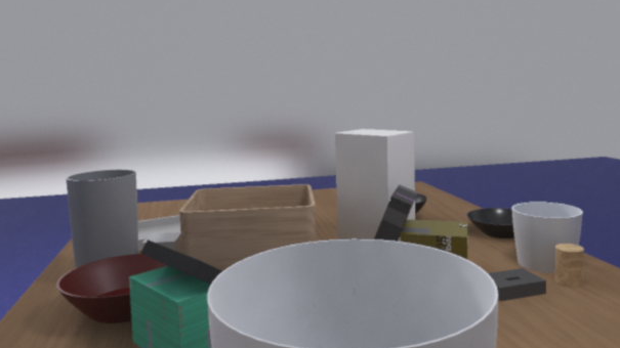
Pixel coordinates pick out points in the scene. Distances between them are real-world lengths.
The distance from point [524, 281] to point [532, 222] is 9.6 cm.
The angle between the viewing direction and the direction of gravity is 80°.
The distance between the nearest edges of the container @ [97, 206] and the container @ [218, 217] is 6.8 cm.
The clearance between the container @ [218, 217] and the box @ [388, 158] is 3.9 cm.
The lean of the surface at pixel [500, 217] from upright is 45°.
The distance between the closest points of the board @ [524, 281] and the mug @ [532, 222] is 4.0 cm.
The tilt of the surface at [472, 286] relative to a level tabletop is 88°.
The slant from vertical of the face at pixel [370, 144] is 0°.
